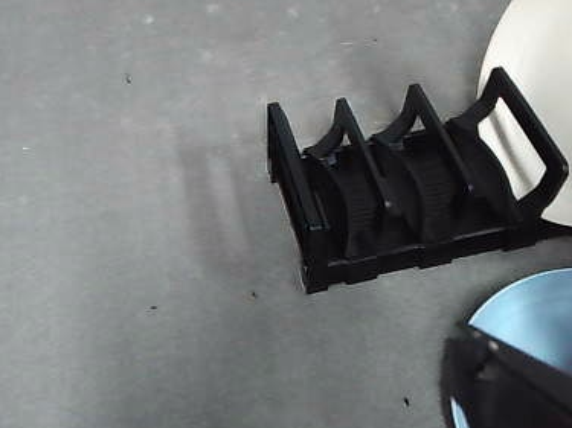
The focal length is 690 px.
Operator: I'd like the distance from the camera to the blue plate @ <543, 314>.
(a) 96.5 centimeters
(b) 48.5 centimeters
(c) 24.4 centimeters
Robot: b
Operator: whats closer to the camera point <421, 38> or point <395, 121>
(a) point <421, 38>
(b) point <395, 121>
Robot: b
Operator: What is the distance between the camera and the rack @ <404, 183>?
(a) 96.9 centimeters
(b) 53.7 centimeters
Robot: b
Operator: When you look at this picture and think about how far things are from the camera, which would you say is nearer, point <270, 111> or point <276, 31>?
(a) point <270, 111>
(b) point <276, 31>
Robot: a
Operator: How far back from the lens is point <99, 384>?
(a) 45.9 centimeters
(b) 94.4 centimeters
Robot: a
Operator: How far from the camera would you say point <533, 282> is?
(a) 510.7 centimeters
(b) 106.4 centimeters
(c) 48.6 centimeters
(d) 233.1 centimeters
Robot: c
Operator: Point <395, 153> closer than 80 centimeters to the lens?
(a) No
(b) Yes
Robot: b
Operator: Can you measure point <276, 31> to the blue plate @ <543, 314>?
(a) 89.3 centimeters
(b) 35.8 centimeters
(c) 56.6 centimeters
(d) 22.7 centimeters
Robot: b
